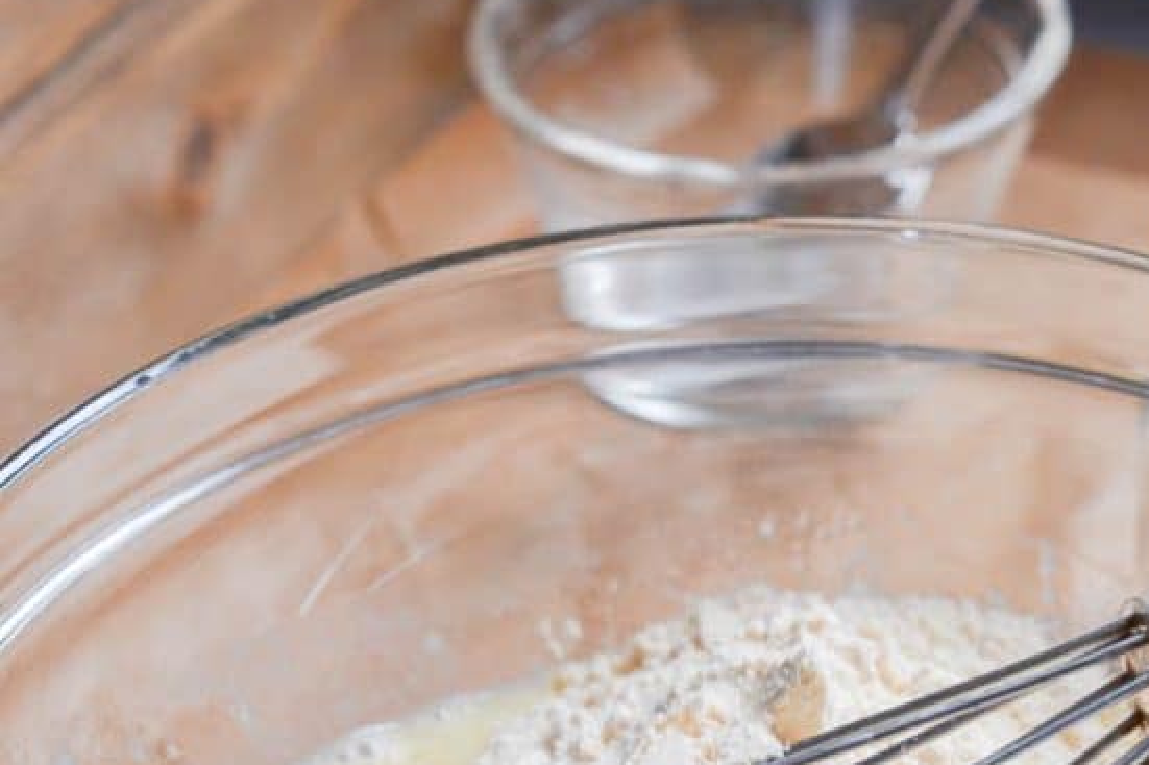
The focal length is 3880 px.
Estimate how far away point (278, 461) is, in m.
0.575
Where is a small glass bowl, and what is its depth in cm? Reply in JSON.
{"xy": [755, 55], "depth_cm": 73.0}
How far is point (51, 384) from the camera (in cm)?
66.8
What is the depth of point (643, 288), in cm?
57.8
